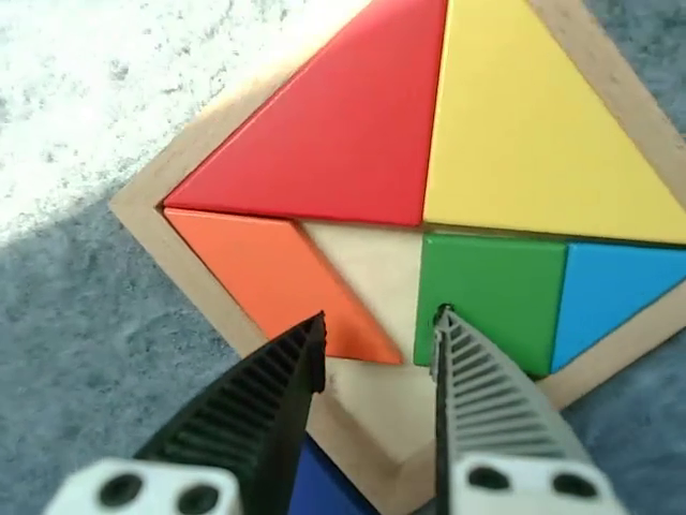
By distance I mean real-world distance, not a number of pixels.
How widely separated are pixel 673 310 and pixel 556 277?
2.9 centimetres

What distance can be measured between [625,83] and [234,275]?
0.347ft

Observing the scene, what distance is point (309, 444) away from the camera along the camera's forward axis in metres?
0.14

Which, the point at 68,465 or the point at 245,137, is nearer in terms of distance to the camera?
the point at 245,137

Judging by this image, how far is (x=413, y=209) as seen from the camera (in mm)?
120

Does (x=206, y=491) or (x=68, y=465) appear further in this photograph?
(x=68, y=465)

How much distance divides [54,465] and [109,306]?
5.7 centimetres

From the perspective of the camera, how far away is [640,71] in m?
0.12

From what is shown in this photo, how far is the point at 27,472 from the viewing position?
0.509 ft

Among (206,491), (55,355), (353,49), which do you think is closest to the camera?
(206,491)

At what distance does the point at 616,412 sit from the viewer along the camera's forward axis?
0.13 meters

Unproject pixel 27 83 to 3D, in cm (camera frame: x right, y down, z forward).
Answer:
(-8.8, -4.9, 13.5)

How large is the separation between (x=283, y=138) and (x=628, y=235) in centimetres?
8.7

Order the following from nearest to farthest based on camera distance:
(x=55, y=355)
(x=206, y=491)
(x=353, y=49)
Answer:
(x=206, y=491), (x=353, y=49), (x=55, y=355)

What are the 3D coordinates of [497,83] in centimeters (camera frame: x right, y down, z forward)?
(3.6, -4.1, 11.4)

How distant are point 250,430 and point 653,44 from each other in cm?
12.8

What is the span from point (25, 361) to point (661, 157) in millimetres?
184

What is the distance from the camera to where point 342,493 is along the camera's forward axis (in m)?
0.14

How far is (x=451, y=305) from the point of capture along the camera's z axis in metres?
0.12

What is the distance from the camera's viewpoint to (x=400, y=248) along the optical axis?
5.10 inches

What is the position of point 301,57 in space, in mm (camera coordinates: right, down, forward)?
(-10, -49, 118)

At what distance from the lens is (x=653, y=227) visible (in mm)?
116
